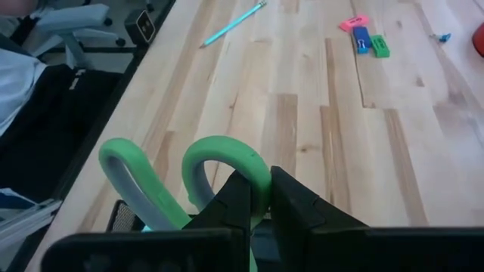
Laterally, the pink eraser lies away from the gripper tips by 204 millimetres right.
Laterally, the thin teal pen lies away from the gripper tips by 60 millimetres left.
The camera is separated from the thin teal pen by 454 millimetres.
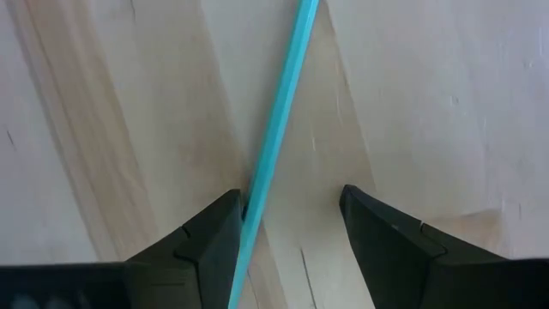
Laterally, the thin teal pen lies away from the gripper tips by 10 millimetres left.
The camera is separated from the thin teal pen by 90 millimetres.
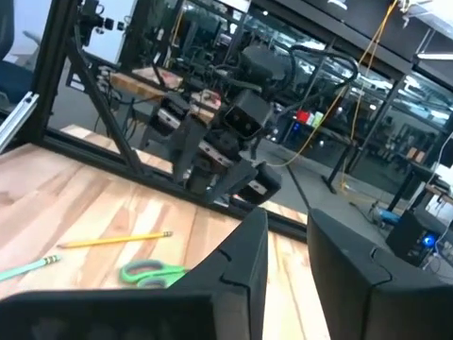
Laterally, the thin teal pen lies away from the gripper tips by 311 millimetres left.
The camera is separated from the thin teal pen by 367 millimetres.
